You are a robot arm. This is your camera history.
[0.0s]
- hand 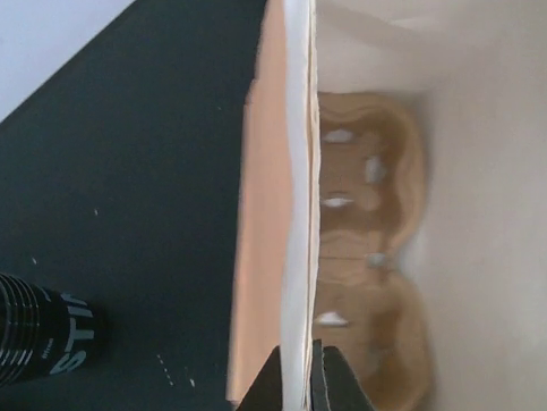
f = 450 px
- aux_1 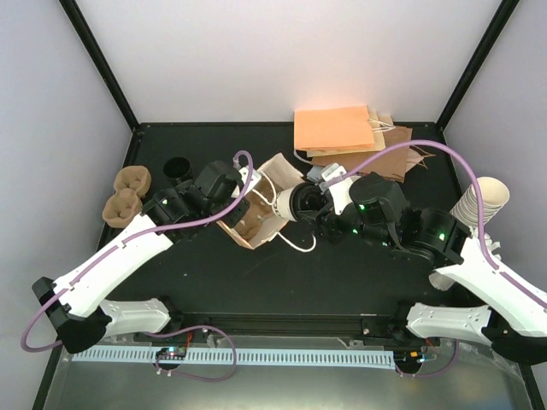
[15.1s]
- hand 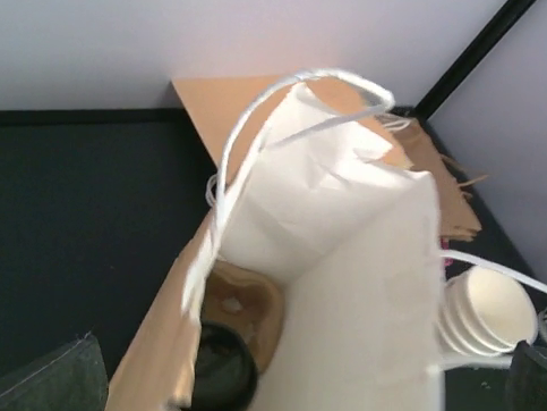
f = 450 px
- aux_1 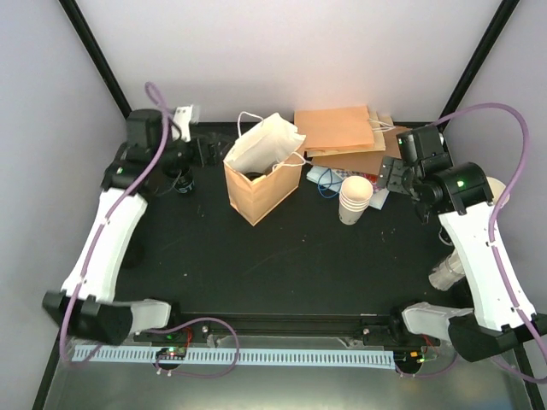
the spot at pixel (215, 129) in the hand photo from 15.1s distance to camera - 0.56m.
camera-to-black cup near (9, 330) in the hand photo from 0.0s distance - 0.32m.
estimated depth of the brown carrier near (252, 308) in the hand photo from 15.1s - 0.47m.
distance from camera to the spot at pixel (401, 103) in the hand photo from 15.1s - 0.90m.
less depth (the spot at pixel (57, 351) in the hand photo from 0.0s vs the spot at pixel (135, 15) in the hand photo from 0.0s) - The spot at pixel (57, 351) in the hand photo from 0.0s.
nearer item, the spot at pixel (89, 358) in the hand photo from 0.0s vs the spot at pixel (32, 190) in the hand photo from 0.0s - The spot at pixel (89, 358) in the hand photo from 0.0s.
